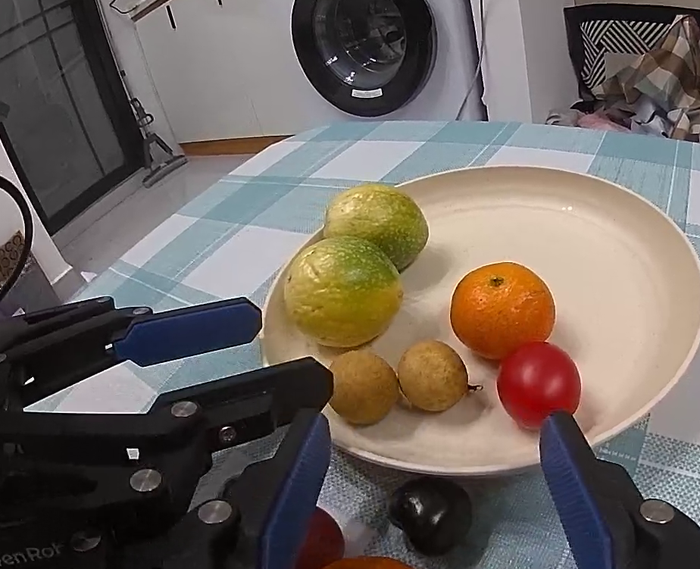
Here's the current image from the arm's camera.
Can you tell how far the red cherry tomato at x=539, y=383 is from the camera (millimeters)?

Roughly 136 millimeters from the viewpoint.

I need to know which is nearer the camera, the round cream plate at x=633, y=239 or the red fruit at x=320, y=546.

I'd say the red fruit.

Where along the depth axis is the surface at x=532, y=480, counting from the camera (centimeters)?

Approximately 13.8 centimeters.

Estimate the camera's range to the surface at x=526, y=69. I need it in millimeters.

I'd estimate 983 millimeters.

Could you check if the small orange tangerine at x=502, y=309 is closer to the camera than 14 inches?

Yep

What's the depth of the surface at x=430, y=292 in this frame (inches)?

About 8.9 inches from the camera.

